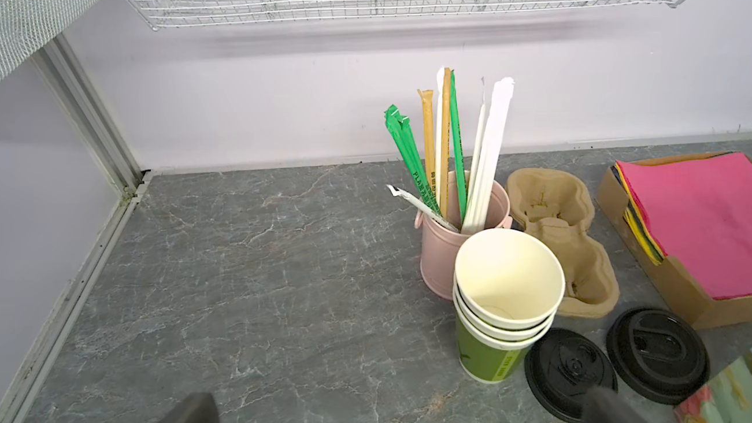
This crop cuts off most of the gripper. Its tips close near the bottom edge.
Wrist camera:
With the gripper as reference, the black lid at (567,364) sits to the right.
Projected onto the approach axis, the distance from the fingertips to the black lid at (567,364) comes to 218 millimetres.
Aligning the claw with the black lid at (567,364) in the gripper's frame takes 182 millimetres right and 234 millimetres down.
